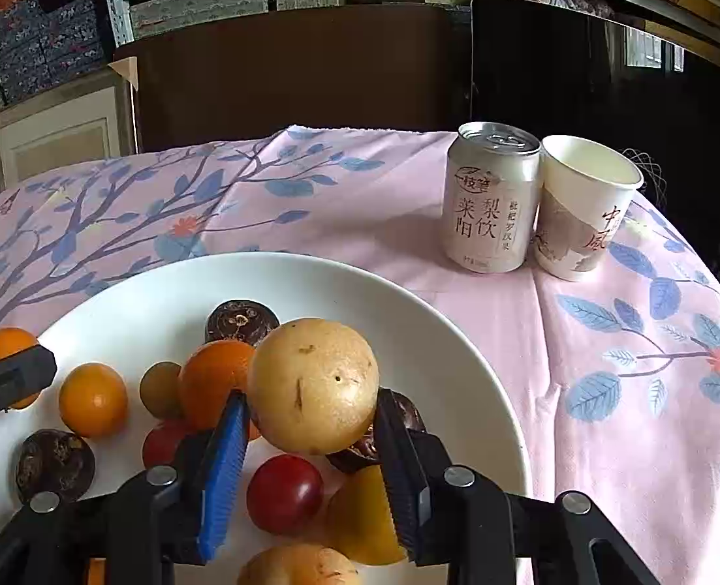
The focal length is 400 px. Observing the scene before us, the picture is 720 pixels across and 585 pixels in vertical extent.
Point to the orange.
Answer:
(5, 346)

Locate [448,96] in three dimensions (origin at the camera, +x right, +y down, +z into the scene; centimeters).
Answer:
(23.0, -48.2, 89.5)

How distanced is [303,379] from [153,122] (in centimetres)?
109.9

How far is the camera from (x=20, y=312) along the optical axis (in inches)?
9.13

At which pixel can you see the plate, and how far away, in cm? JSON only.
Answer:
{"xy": [440, 325], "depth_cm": 18.7}

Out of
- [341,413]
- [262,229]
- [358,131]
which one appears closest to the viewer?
[341,413]

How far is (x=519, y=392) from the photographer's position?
0.632 feet

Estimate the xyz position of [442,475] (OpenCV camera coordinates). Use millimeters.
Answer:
(18, 38, 77)

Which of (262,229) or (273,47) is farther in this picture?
(273,47)

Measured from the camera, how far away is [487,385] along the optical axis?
6.34 inches

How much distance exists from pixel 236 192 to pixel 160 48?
0.830 m

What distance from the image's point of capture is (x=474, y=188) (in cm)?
22.8

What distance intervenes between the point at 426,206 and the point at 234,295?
0.582 ft

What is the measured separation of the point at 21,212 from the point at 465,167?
495 mm

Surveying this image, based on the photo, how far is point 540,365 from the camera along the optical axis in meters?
0.204

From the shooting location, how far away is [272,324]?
199 mm

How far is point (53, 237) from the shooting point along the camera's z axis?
31.2 centimetres

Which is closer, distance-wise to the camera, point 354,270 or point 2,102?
point 354,270

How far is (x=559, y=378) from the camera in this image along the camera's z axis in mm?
196

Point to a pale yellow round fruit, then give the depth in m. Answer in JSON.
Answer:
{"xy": [313, 387], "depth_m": 0.101}

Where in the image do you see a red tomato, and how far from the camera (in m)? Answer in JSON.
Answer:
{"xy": [284, 494], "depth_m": 0.127}
